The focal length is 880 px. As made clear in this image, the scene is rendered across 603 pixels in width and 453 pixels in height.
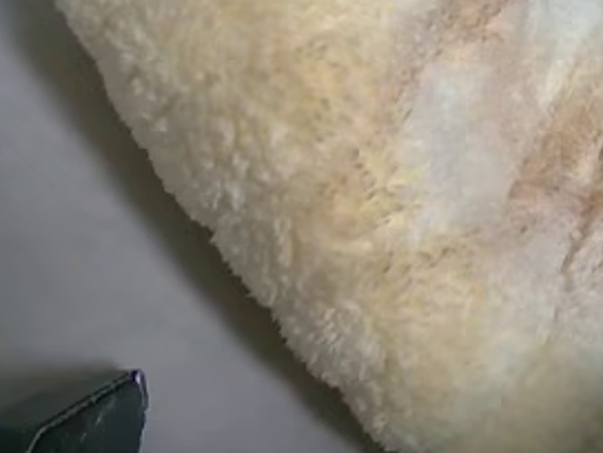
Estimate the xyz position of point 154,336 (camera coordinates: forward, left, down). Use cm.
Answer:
(10.6, 1.8, 1.3)

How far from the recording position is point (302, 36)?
9.5cm

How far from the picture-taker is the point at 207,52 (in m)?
0.099

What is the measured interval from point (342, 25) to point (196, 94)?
1.9cm

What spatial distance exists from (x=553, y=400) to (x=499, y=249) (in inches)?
0.82

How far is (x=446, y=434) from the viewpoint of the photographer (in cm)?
10.6

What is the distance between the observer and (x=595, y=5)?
160 millimetres

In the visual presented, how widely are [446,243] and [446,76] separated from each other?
2.0 centimetres

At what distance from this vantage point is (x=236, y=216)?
0.345 ft

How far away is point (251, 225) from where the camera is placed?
104 millimetres

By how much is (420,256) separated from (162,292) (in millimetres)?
33

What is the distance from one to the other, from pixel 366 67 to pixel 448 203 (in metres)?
0.020

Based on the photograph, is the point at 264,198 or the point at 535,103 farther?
the point at 535,103

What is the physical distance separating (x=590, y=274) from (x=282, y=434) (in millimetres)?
49

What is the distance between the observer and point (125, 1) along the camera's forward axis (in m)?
0.103

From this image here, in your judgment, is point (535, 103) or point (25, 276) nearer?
point (25, 276)

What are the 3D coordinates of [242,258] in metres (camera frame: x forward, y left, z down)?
(0.107, 0.007, 0.004)

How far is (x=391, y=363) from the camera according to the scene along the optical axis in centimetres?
10.3

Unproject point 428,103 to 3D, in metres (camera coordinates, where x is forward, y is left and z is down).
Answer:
(0.103, -0.015, -0.014)

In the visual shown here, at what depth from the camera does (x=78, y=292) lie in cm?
10.5
